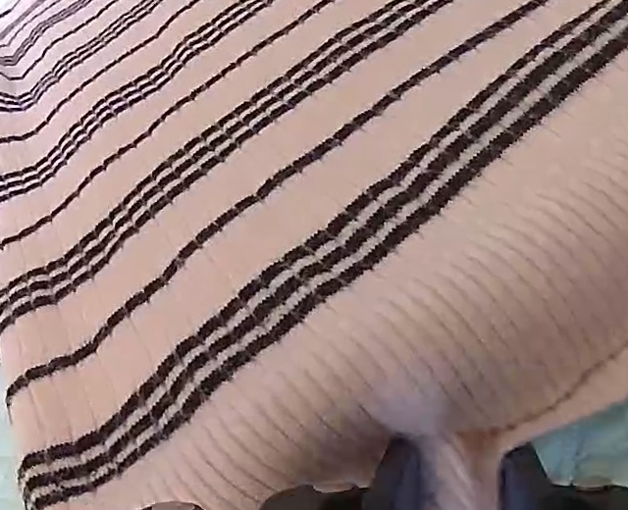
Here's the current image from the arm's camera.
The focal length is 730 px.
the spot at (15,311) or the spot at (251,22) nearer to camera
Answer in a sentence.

Between the spot at (251,22) and the spot at (15,311), the nearer to the camera turns out to be the spot at (15,311).

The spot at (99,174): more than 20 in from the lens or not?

No

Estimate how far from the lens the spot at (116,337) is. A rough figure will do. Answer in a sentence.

The spot at (116,337) sits 8 in from the camera.

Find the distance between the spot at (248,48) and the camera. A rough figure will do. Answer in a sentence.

Measured from the camera, the spot at (248,48) is 11 in away.

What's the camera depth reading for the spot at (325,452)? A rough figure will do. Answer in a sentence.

Looking through the camera, the spot at (325,452) is about 6 in away.

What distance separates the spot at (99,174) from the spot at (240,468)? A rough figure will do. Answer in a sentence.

As the crow flies, the spot at (99,174) to the spot at (240,468) is 6 in.

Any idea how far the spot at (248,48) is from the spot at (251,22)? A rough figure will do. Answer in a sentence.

The distance from the spot at (248,48) to the spot at (251,22) is 1 in.

